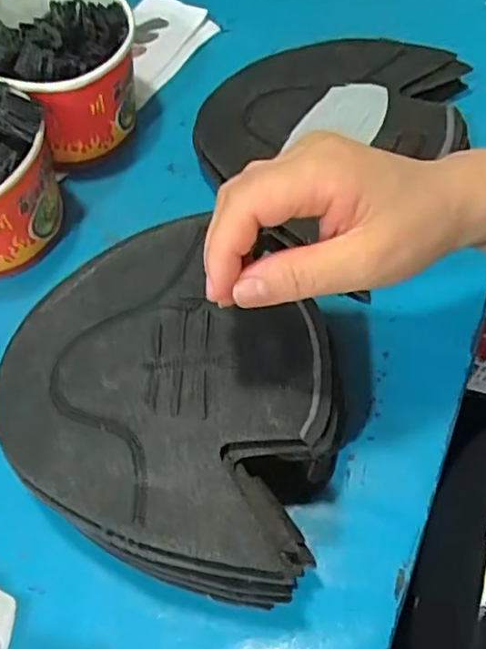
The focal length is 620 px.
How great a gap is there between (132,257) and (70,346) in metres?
0.07

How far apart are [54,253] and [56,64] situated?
12.8 centimetres

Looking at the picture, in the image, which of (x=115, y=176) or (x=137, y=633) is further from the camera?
(x=115, y=176)

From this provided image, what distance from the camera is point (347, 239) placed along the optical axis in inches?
10.29

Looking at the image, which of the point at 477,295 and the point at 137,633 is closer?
the point at 137,633

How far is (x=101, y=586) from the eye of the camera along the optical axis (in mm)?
330

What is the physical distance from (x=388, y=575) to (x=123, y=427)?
0.16 metres

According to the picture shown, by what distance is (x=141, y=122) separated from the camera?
507mm

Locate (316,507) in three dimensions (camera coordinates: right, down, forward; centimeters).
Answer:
(4.2, 10.5, 34.9)

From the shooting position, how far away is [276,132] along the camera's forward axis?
1.525 feet

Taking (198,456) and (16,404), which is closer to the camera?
(198,456)

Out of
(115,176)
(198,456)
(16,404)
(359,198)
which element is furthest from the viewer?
(115,176)

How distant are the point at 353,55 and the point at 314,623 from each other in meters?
0.39

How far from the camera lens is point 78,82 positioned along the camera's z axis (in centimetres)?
41.3

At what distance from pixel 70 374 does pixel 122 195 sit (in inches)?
7.21

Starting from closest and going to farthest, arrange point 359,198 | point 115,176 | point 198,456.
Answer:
point 359,198 → point 198,456 → point 115,176

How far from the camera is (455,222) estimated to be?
0.27 metres

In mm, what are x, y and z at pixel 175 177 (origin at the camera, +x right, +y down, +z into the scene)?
(-51, -110, 468)

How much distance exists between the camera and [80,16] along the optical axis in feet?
1.44

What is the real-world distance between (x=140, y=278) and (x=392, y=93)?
9.41 inches

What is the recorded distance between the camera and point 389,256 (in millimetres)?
263

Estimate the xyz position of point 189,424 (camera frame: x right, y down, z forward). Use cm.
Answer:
(-2.7, 5.1, 30.8)

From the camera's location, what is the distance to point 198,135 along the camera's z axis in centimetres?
46.2
